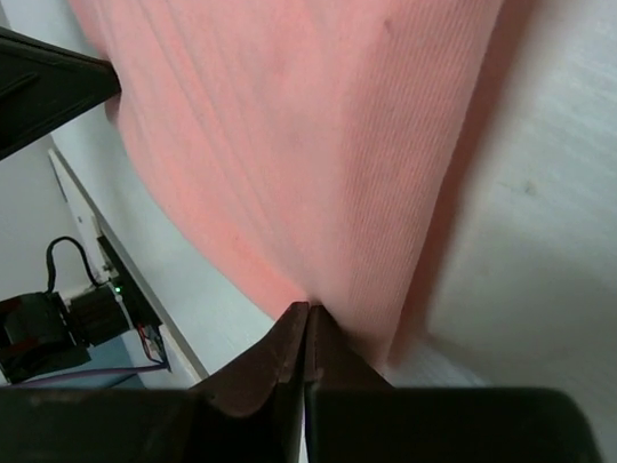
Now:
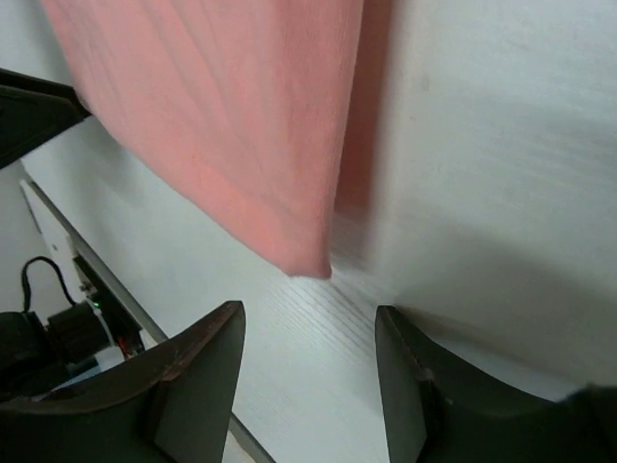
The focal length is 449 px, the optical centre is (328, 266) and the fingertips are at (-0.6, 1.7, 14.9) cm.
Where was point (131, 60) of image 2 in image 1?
[168, 127]
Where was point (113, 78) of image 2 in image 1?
[147, 133]
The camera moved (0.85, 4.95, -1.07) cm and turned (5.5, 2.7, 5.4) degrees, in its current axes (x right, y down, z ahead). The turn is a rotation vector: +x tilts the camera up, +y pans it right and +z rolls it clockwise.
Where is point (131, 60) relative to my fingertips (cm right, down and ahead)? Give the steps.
In image 1: (168, 127)
Lens distortion: small
With the camera's turn undone = (168, 127) rotated by (-5.5, -2.7, -5.4) degrees = (137, 187)
Shift in y = 187 − 60 = 127 px
Pixels from centre = 187 − 266 = -79 px
Depth = (focal length × move down − pixels from centre × move ahead) ÷ shift = (449 × 4.95 − (-79) × (-1.07)) ÷ 127 = (2222.55 − 84.53) ÷ 127 = 2138.02 ÷ 127 = 16.8 cm
Right of the camera ≈ -7.5 cm
Down from the camera ≈ -7.9 cm
Offset = (right, down, depth) − fingertips = (-7.5, -7.9, 16.8) − (-0.6, 1.7, 14.9) = (-6.9, -9.6, 1.9) cm
Between the fingers? no
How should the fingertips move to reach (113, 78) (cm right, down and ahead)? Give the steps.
In image 1: (147, 133)
Lens distortion: small
With the camera's turn undone = (147, 133) rotated by (-5.5, -2.7, -5.4) degrees = (116, 195)
Shift in y = 195 − 78 = 117 px
Pixels from centre = 195 − 266 = -71 px
Depth = (focal length × move down − pixels from centre × move ahead) ÷ shift = (449 × 4.95 − (-71) × (-1.07)) ÷ 117 = (2222.55 − 75.97) ÷ 117 = 2146.58 ÷ 117 = 18.3 cm
Right of the camera ≈ -8.9 cm
Down from the camera ≈ -7.8 cm
Offset = (right, down, depth) − fingertips = (-8.9, -7.8, 18.3) − (-0.6, 1.7, 14.9) = (-8.3, -9.5, 3.4) cm
Between the fingers? no
